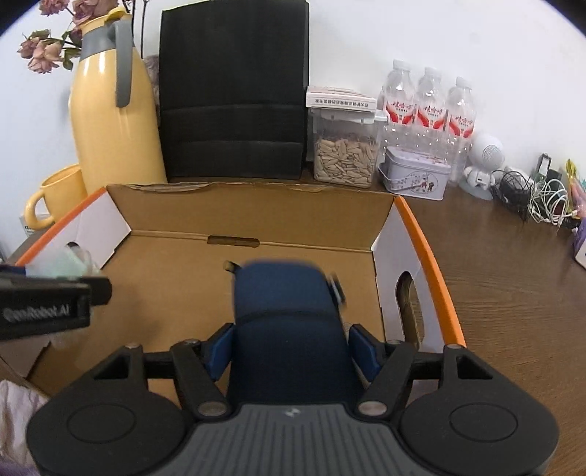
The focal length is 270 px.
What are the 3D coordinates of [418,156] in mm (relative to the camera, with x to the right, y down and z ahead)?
(204, -178, 388)

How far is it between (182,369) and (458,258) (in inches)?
12.32

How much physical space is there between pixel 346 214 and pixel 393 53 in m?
0.378

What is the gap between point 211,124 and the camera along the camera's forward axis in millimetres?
390

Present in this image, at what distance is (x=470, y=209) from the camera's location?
1.279 feet

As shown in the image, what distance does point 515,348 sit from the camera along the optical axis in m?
0.179

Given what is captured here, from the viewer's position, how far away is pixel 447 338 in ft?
0.391

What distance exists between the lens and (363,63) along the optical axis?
384 millimetres

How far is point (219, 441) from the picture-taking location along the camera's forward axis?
0.145ft

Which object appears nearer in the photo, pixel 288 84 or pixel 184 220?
pixel 184 220

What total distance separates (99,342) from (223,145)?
0.352 metres

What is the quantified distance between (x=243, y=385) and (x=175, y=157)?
44.8cm

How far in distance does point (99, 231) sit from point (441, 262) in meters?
0.385

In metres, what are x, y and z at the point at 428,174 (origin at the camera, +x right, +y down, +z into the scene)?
(0.214, -0.143, 0.377)

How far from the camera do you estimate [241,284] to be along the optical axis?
15.5 centimetres

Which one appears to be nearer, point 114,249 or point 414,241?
point 414,241

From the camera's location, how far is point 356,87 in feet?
1.371

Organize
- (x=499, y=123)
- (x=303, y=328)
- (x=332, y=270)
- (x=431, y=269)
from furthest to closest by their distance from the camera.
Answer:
(x=499, y=123) → (x=332, y=270) → (x=431, y=269) → (x=303, y=328)

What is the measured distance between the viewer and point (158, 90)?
0.367 metres

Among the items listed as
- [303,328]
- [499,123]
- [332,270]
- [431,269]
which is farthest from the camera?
[499,123]

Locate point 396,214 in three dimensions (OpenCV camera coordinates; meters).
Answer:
(0.091, -0.045, 0.229)

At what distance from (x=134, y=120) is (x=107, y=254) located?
188mm

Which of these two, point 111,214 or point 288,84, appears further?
point 288,84
